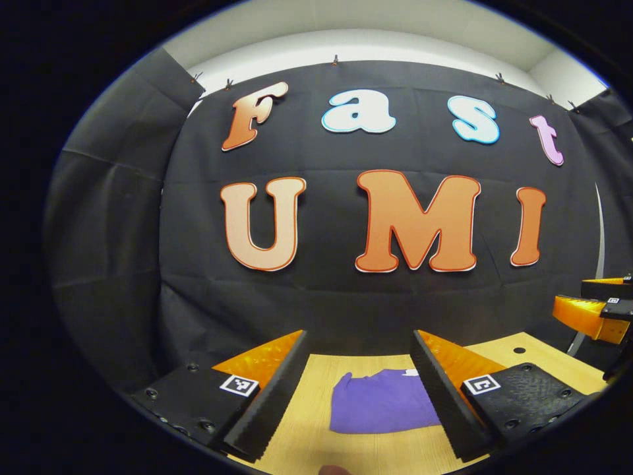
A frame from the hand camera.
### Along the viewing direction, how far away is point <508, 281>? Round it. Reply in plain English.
The depth is 20 inches.

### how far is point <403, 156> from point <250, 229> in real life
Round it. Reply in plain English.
Roughly 22 inches in a straight line.

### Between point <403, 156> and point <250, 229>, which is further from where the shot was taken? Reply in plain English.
The farther one is point <250, 229>.

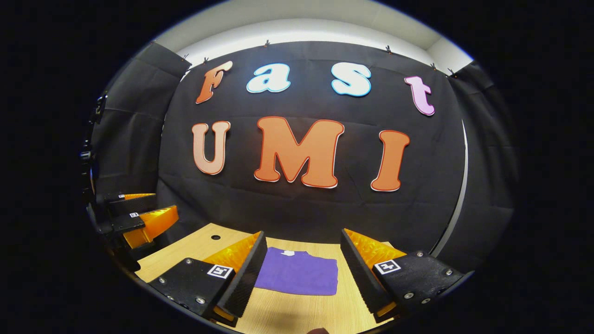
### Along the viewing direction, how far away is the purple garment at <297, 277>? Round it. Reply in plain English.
The depth is 16 inches.

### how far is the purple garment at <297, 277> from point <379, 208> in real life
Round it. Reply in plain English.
Roughly 20 inches in a straight line.

